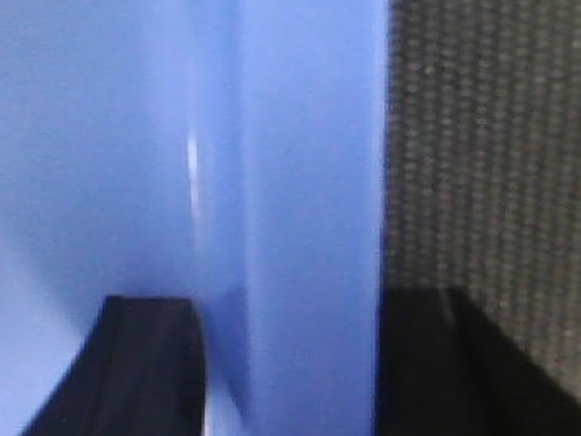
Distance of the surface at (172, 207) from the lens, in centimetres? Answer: 10.8
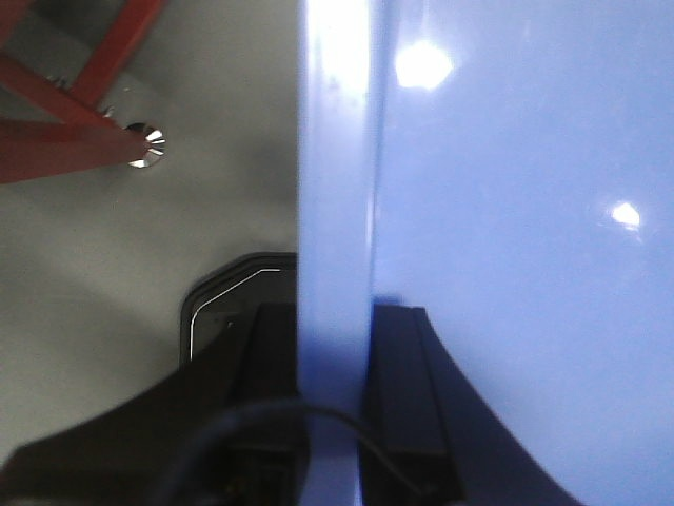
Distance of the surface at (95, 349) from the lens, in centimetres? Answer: 98.6
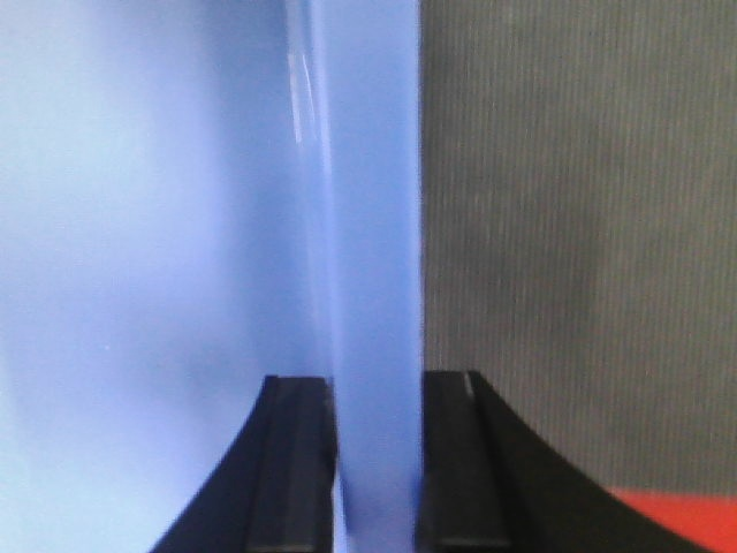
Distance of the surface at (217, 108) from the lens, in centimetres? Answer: 13.9
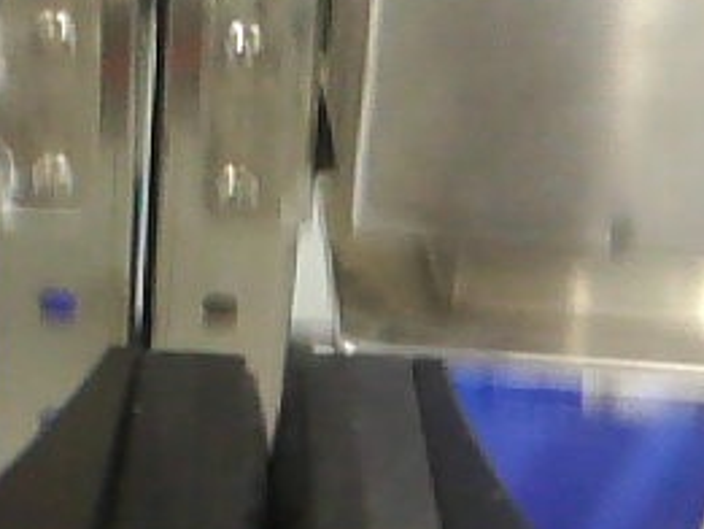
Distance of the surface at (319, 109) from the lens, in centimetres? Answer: 39.9
